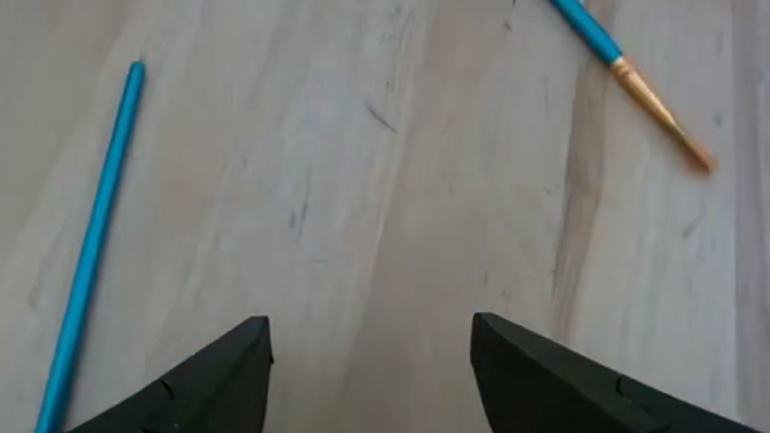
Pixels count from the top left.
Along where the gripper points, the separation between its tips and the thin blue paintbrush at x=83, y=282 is 2.1 cm.
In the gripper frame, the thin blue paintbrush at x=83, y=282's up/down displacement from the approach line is 0.2 cm up.
